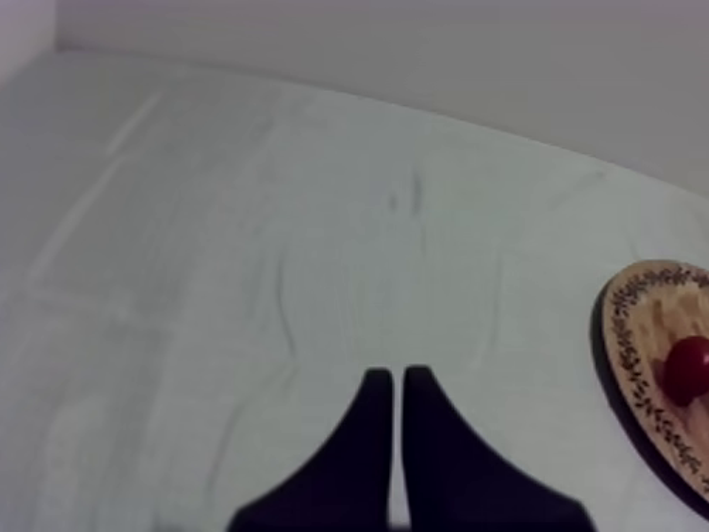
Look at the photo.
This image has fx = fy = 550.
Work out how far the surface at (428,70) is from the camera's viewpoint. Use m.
about 0.638 m
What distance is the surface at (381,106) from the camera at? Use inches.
about 25.5 in
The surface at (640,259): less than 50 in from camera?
yes
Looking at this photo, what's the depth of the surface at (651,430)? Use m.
about 0.337 m
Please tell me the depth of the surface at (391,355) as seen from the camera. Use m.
about 0.370 m
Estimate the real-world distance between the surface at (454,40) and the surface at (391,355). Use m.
about 0.424 m
